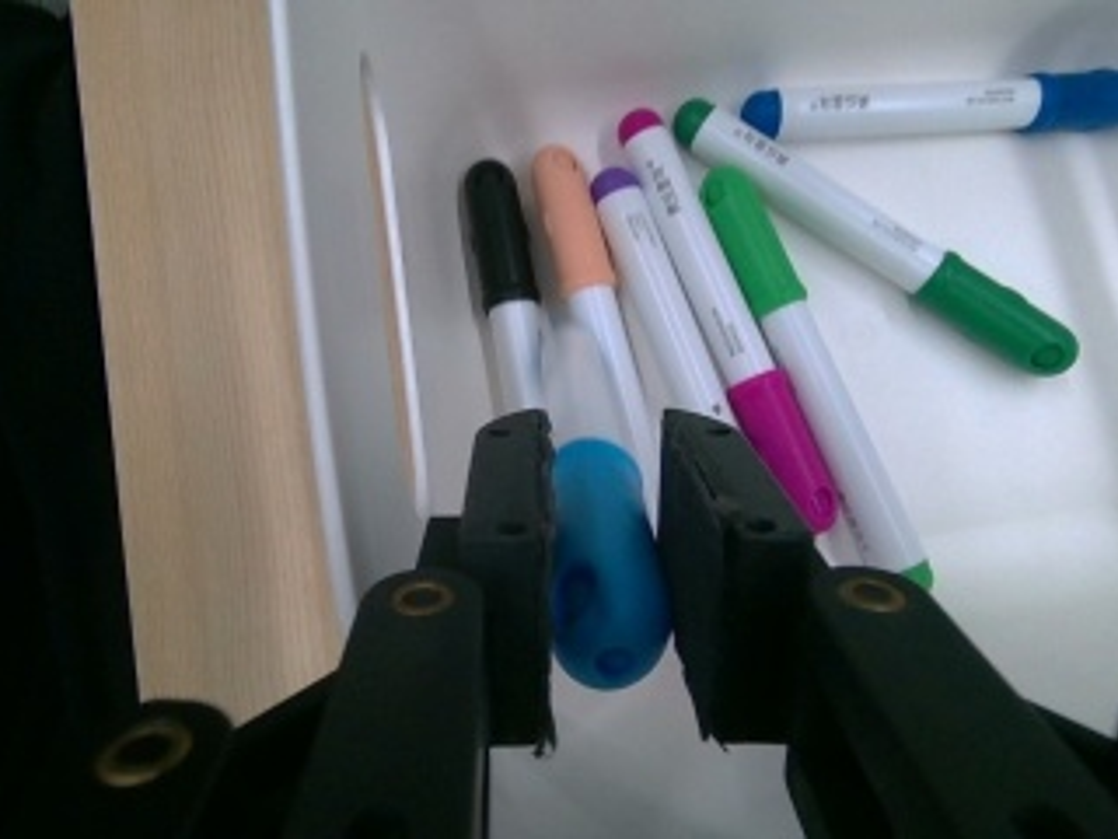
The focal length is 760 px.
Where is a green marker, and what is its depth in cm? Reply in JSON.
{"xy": [945, 284], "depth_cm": 22.3}
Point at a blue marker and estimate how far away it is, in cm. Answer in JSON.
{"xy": [1095, 99], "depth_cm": 22.8}
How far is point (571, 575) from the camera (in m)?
0.09
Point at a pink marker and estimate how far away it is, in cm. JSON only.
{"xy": [759, 393], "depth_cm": 21.4}
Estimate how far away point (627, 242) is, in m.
0.22
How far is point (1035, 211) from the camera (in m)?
0.24
